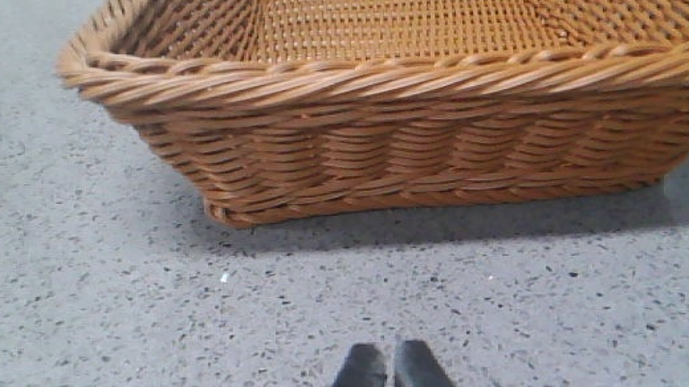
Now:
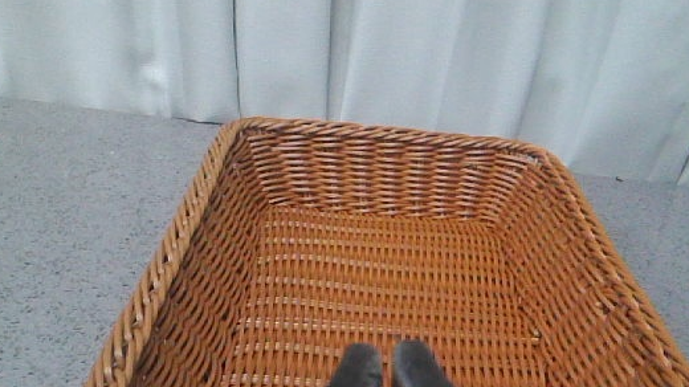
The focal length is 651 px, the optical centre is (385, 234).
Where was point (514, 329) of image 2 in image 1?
[540, 36]
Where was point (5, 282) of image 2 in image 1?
[14, 73]
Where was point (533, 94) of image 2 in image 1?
out of view
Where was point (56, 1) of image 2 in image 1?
out of view
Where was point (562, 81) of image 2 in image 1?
out of view
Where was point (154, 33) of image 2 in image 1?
out of view
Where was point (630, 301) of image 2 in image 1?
out of view
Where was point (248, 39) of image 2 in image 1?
out of view
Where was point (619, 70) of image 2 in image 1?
out of view
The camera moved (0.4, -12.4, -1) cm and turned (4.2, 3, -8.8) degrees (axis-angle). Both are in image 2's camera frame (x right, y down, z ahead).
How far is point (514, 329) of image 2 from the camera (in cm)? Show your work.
Match in image 1: (540, 36)
Lens distortion: small
With the camera's turn undone = (540, 36) rotated by (-4.2, -3, 8.8) degrees = (526, 111)
Shift in y = 111 − 329 = -218 px
Pixels from centre = 111 − 234 = -123 px
Depth = (focal length × move down − pixels from centre × move ahead) ÷ shift = (651 × (-12.4) − (-123) × (-1)) ÷ (-218) = (-8072.4 − 123) ÷ (-218) = -8195.4 ÷ (-218) = 37.6 cm
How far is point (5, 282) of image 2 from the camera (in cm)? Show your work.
Match in image 1: (14, 73)
Lens distortion: small
With the camera's turn undone = (14, 73) rotated by (-4.2, -3, 8.8) degrees = (1, 61)
Shift in y = 61 − 282 = -221 px
Pixels from centre = 61 − 234 = -173 px
Depth = (focal length × move down − pixels from centre × move ahead) ÷ shift = (651 × (-12.4) − (-173) × (-1)) ÷ (-221) = (-8072.4 − 173) ÷ (-221) = -8245.4 ÷ (-221) = 37.3 cm
